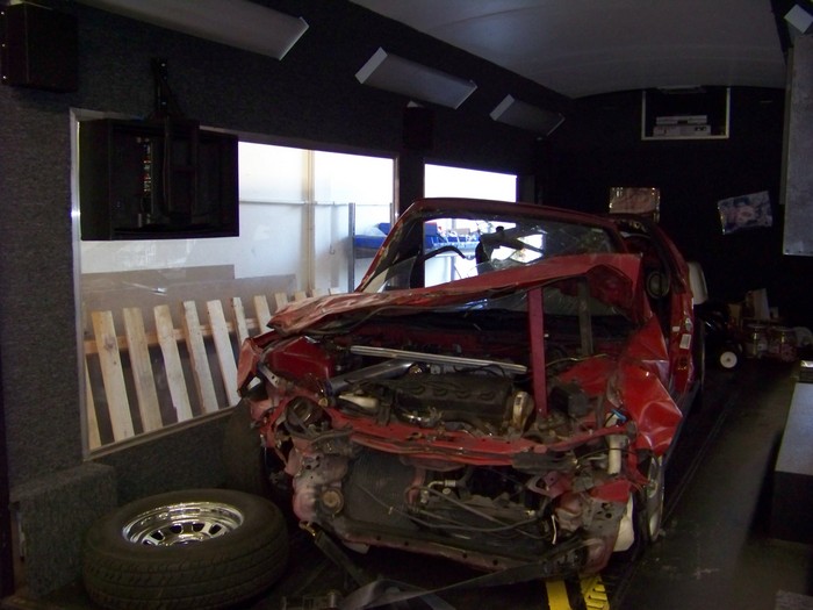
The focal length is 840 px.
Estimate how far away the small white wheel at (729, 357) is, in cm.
685.0
